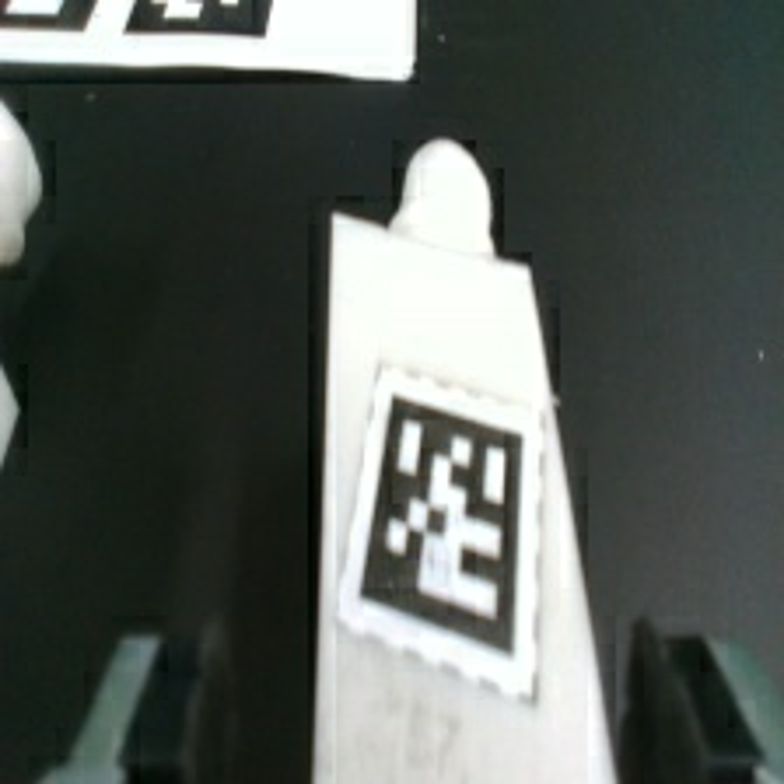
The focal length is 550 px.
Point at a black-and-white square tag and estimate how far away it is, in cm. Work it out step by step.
Location: (446, 533)
Opposite edges: (356, 516), (536, 546)
Apparent size = sqrt((536 - 356)**2 + (546 - 516)**2) = 182 px
Actual size ~ 2.4 cm
Depth = focal length * actual size / apparent size = 550 * 2.4 / 182 = 7.3 cm
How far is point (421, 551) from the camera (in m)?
0.074
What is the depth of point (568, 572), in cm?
7.3
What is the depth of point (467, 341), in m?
0.088
